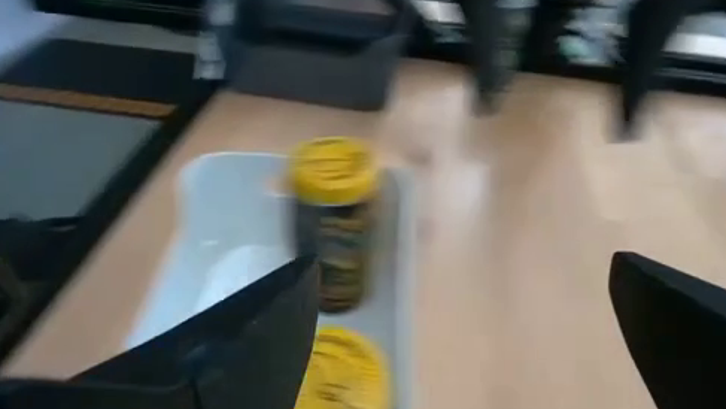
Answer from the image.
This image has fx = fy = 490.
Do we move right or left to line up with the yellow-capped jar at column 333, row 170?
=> left
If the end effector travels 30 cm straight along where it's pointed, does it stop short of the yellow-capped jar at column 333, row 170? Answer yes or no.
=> no
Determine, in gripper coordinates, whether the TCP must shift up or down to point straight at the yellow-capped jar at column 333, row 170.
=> down
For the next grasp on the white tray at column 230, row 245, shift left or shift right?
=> left
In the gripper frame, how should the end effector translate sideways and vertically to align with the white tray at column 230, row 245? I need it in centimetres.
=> left by 14.0 cm and down by 9.8 cm
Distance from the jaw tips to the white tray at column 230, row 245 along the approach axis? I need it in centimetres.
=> 21.5 cm
